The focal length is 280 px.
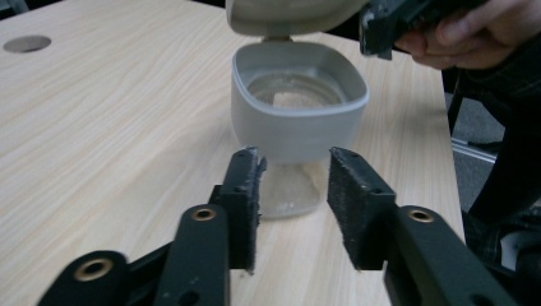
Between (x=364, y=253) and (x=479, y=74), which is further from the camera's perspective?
(x=479, y=74)

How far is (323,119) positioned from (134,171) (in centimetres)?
16.8

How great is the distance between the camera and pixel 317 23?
0.190 metres

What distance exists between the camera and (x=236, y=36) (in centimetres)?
41.5

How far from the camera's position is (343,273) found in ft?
0.611

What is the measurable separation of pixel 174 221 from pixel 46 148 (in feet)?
0.452

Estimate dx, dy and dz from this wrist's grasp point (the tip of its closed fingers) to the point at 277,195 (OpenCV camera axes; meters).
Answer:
(-0.004, 0.026, 0.106)

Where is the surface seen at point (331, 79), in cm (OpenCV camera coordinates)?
(4.0, -4.9, 18.3)

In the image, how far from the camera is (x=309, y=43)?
7.28 inches

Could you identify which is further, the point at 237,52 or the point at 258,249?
the point at 258,249

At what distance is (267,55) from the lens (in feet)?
0.595

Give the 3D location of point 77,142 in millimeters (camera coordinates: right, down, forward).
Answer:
(-172, -10, 244)

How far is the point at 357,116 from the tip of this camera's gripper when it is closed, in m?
0.060

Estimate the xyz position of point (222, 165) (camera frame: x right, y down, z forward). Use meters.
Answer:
(-0.042, 0.010, 0.241)

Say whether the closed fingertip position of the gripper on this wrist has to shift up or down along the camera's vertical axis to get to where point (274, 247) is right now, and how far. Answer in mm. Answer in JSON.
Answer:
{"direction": "down", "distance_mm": 59}

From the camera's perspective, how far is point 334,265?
189 mm

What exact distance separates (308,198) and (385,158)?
98 mm

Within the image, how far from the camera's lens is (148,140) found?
25.3cm

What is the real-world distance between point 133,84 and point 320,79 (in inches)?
8.89

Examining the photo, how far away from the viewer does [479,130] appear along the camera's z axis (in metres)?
1.359

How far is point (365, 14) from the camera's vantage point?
144 millimetres

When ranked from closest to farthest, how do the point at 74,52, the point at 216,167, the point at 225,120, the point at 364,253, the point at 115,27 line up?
the point at 364,253 < the point at 216,167 < the point at 225,120 < the point at 74,52 < the point at 115,27

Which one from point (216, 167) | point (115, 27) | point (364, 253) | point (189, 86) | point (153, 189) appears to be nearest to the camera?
point (364, 253)

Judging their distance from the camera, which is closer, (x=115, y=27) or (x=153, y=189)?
(x=153, y=189)

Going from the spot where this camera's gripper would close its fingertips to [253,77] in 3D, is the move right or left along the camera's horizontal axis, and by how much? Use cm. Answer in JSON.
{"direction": "left", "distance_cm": 2.1}

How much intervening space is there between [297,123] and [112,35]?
0.372m

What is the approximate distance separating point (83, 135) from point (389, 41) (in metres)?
0.259
